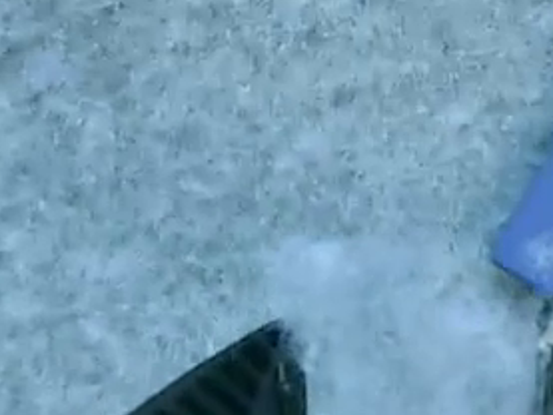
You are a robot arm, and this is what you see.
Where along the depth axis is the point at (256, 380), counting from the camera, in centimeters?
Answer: Close to 11.9 cm.
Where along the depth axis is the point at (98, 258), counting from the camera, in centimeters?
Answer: Close to 16.7 cm.
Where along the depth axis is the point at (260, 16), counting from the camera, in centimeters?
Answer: Close to 15.3 cm.
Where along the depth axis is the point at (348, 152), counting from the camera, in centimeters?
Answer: Close to 15.3 cm.
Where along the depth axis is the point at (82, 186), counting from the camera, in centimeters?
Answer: Close to 16.6 cm.
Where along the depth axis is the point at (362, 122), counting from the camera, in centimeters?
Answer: Close to 15.1 cm.
